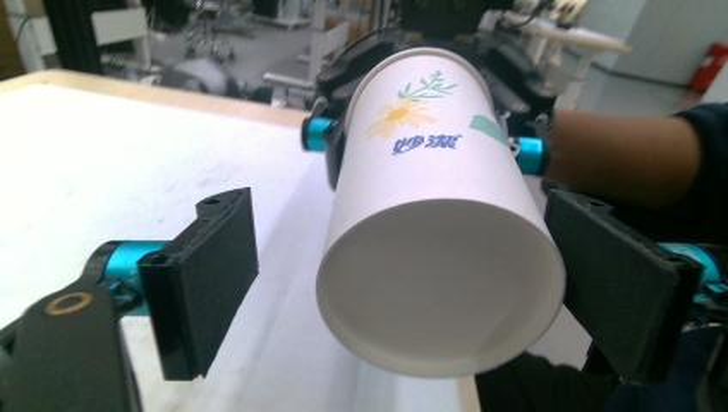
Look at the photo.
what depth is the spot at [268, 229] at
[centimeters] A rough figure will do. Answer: Around 30 cm.
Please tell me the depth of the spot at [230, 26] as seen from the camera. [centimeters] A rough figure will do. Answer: It's roughly 409 cm from the lens.
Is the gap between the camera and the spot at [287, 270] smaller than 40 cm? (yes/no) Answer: yes
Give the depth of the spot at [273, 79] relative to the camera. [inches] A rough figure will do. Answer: 105 in.
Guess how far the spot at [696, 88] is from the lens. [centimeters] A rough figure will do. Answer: Maybe 467 cm.
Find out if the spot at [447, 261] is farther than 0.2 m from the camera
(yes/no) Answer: no
